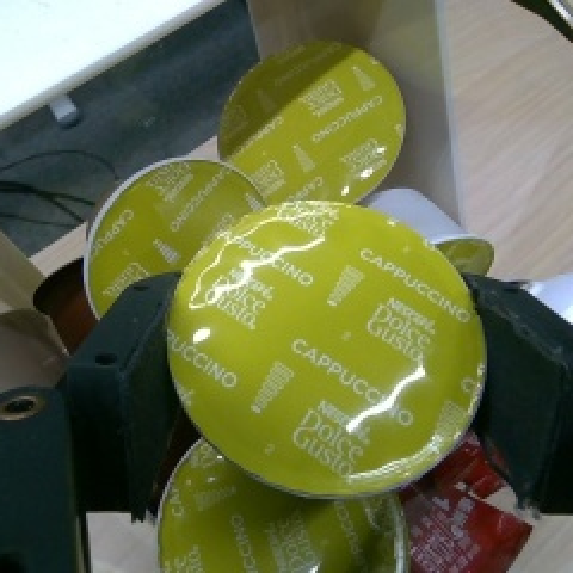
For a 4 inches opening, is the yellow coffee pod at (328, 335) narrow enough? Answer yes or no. yes
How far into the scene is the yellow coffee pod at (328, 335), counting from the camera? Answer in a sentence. The yellow coffee pod at (328, 335) sits 3.2 inches from the camera.
